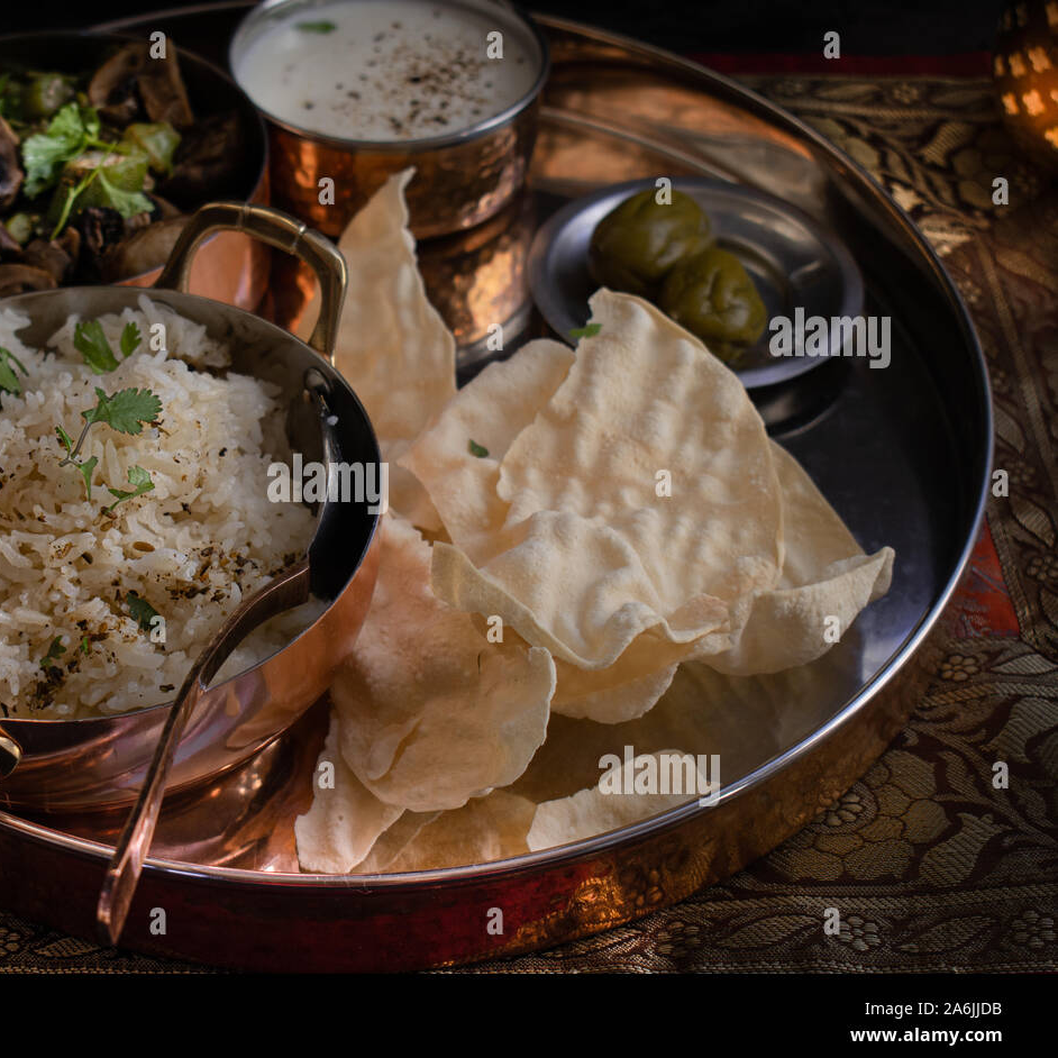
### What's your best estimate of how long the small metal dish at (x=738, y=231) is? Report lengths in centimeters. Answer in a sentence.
Lengthwise, the small metal dish at (x=738, y=231) comes in at around 9.2 centimeters.

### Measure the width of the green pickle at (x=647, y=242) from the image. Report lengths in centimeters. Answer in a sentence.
The physical width of the green pickle at (x=647, y=242) comes out to 2.3 centimeters.

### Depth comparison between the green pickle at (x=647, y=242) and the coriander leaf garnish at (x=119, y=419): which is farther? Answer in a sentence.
Between the green pickle at (x=647, y=242) and the coriander leaf garnish at (x=119, y=419), the object deeper in the scene is the green pickle.

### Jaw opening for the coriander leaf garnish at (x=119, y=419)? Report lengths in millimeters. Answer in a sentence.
A gripper closing on the coriander leaf garnish at (x=119, y=419) needs an opening of about 25 millimeters.

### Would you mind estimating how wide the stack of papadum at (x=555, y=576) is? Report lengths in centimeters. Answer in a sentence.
The width across the stack of papadum at (x=555, y=576) works out to 13.3 centimeters.

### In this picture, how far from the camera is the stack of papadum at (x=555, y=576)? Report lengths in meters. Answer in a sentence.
From where the picture was taken, the stack of papadum at (x=555, y=576) is about 0.451 meters away.

